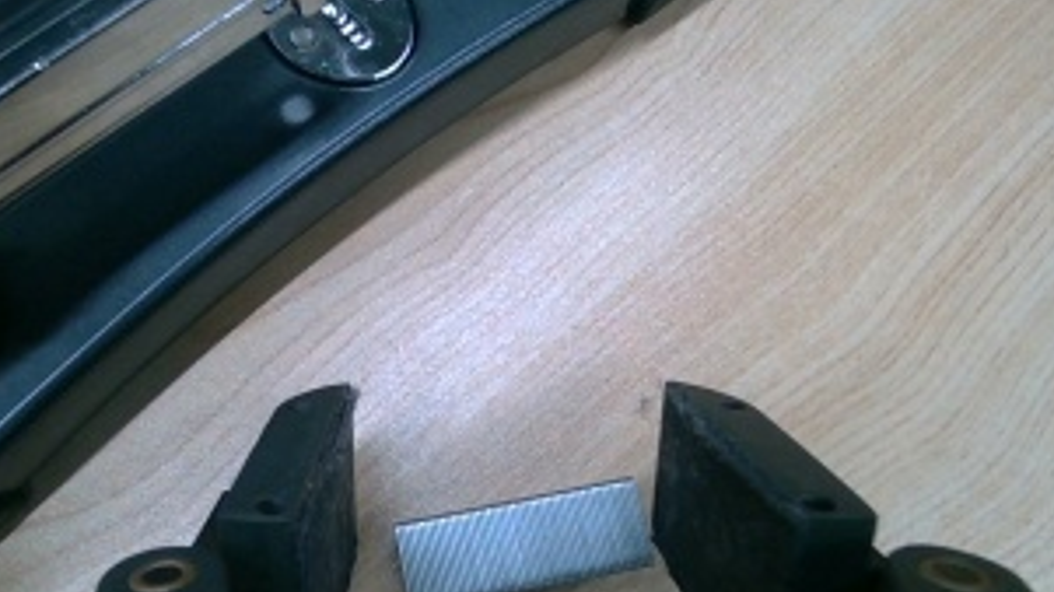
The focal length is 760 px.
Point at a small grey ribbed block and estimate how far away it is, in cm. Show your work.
Location: (505, 551)
Endpoints: (405, 570), (646, 523)
Span in pixels = sqrt((646 - 405)^2 + (570 - 523)^2) = 246 px
Actual span ≈ 3.7 cm
Distance = focal length * actual span / span in pixels = 760 * 3.7 / 246 = 11.4 cm
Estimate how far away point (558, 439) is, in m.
0.12
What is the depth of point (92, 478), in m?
0.12
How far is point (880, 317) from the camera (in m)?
0.12
